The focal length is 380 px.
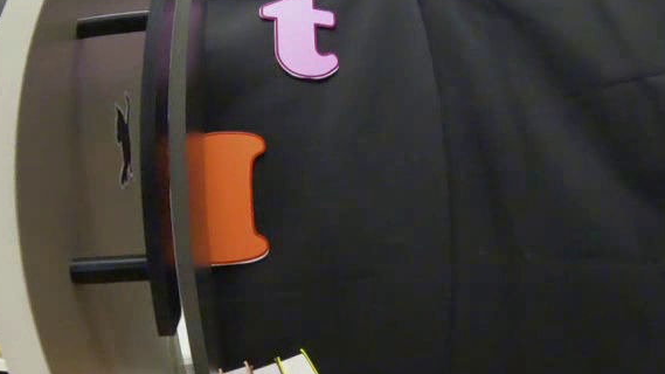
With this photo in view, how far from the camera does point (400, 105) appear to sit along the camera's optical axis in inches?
31.46

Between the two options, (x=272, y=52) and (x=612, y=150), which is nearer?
(x=612, y=150)

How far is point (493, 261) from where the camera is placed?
2.349 ft

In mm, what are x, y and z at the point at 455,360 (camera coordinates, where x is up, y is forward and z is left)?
(-449, 748, -297)

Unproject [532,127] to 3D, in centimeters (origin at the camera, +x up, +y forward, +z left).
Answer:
(14.1, 65.5, -39.5)

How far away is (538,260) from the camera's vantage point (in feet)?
2.04

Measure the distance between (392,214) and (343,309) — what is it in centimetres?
23.9

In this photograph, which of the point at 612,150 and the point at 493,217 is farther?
the point at 493,217

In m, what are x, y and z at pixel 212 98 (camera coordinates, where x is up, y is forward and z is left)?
(0.195, 0.663, 0.224)

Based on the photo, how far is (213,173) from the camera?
639 mm

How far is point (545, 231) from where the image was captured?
2.018 feet

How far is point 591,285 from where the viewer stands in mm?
514

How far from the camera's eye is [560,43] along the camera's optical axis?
583 millimetres

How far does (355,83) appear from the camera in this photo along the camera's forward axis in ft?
2.53

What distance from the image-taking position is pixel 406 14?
853mm

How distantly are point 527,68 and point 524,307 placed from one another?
545 mm

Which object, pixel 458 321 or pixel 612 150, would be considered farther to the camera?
pixel 458 321

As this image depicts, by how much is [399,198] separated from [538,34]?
19.92 inches

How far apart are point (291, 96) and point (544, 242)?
58.1 cm

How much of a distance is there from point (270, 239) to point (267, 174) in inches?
5.33

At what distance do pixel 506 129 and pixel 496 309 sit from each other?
0.42 m
